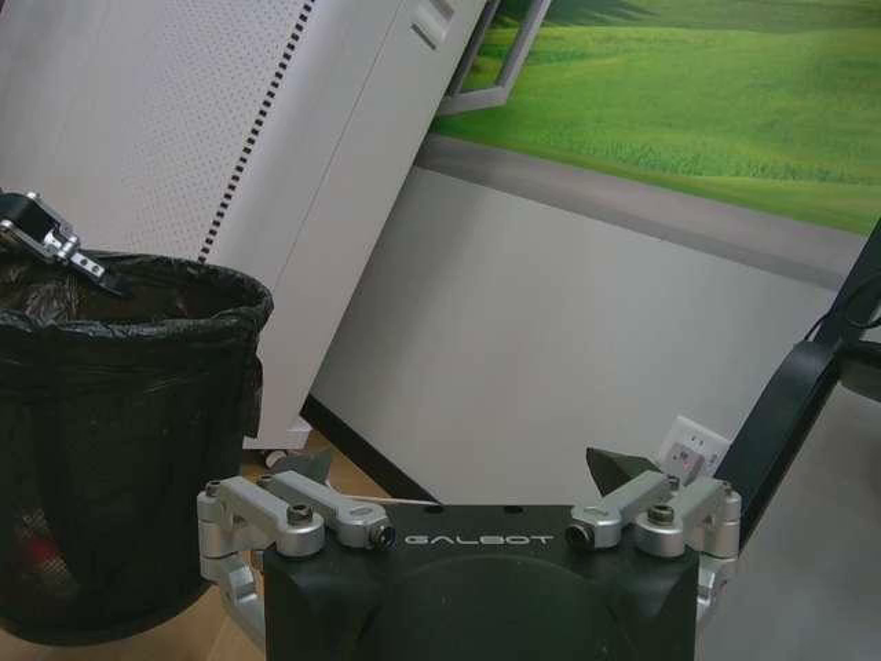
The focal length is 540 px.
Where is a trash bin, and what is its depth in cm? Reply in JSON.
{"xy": [124, 427], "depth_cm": 34.2}
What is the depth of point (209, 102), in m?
0.829
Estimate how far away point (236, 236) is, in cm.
77.2
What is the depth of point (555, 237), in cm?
104.7
